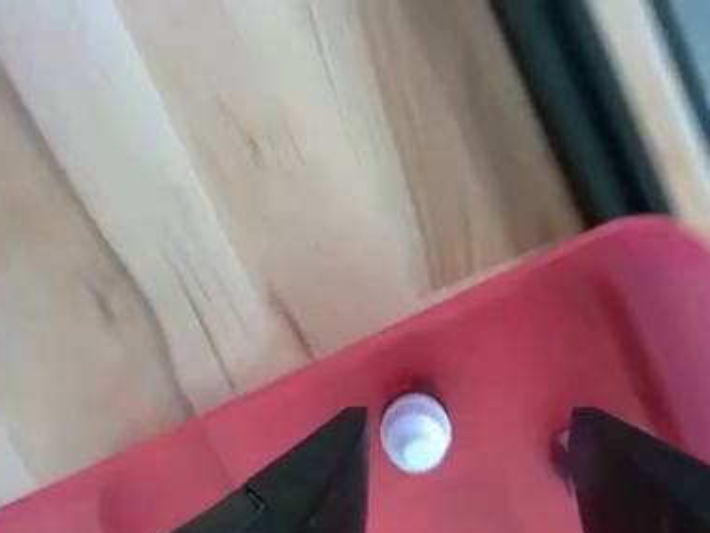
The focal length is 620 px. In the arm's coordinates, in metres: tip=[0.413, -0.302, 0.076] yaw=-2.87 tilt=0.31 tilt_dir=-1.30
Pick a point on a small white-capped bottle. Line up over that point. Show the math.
Small white-capped bottle: at (413, 432)
Spot straight below the gripper: (459, 383)
Offset right in the picture ≈ -0.014 m
Offset up in the picture ≈ -0.005 m
Picture right, in the arm's axes = (cos(yaw), sin(yaw)) = (cos(-2.87), sin(-2.87)) = (-0.963, -0.268)
Picture up, in the arm's axes = (-sin(yaw), cos(yaw)) = (0.268, -0.963)
Move = offset right × picture right + offset up × picture up = -0.014 × (-0.963, -0.268) + (-0.005) × (0.268, -0.963) = (0.012, 0.009) m
Goal = tip + move = (0.413, -0.302) + (0.012, 0.009) = (0.425, -0.293) m
Length of the move = √(0.012² + 0.009²) = 0.015 m
Lined up already (within 0.02 m)? 0.015 < 0.02, so yes
